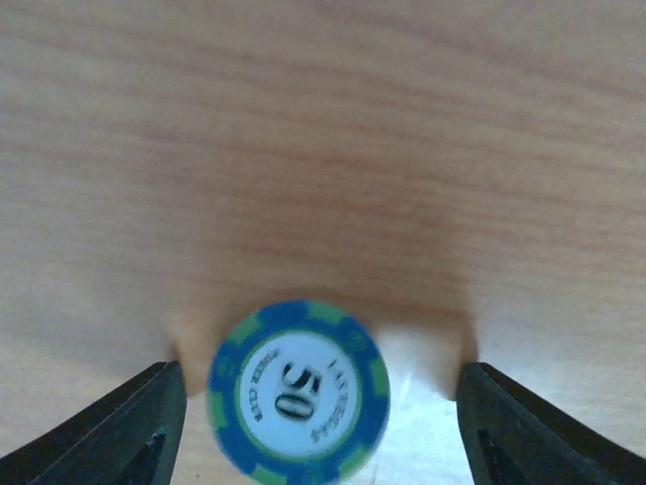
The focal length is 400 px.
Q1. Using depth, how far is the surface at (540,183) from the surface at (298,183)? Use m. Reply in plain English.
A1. Around 0.05 m.

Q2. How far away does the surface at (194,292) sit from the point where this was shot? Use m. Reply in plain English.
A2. I'd say 0.09 m.

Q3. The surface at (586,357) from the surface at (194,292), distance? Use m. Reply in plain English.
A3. Around 0.09 m, point to point.

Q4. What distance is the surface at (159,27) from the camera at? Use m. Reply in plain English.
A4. 0.08 m or so.

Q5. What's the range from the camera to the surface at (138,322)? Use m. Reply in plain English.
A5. Approximately 0.09 m.

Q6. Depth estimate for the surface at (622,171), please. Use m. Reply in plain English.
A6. Around 0.08 m.

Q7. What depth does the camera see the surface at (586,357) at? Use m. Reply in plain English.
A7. Roughly 0.09 m.

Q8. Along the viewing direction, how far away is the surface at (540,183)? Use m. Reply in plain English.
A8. Its depth is about 0.08 m.

